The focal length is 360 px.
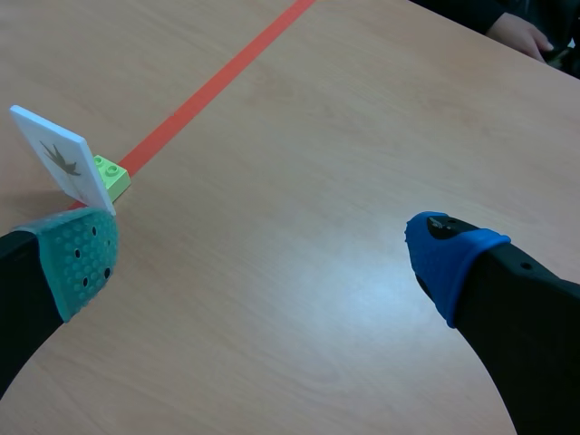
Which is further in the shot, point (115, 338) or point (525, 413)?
point (115, 338)

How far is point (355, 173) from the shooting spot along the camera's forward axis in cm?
36.9

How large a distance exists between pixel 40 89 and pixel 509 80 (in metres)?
0.57

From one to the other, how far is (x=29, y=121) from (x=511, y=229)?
426mm

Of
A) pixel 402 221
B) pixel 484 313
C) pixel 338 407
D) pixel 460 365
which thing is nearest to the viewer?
pixel 484 313

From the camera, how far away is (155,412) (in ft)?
0.80

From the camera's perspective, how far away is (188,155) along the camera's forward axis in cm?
35.0

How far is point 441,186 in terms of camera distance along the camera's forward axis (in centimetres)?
37.7

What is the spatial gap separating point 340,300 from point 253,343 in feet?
0.26

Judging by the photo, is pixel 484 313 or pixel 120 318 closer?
pixel 484 313

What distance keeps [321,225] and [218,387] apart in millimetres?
161

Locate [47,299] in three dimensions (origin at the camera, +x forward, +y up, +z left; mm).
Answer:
(89, -21, 63)

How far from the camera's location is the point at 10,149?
32.4 centimetres

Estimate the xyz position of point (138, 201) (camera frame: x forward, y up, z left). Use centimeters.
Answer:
(31.8, 1.3, 14.2)

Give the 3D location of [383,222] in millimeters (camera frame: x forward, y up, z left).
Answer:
(345, -7, -86)

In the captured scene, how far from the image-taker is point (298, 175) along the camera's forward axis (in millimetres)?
357

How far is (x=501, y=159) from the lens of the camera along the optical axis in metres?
0.41

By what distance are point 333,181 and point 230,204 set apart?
106 mm

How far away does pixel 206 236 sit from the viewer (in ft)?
1.02

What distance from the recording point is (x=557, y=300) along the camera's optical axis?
61mm

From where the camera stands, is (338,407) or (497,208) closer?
(338,407)

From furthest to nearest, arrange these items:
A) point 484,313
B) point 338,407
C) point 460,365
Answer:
point 460,365
point 338,407
point 484,313

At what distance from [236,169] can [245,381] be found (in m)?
0.19
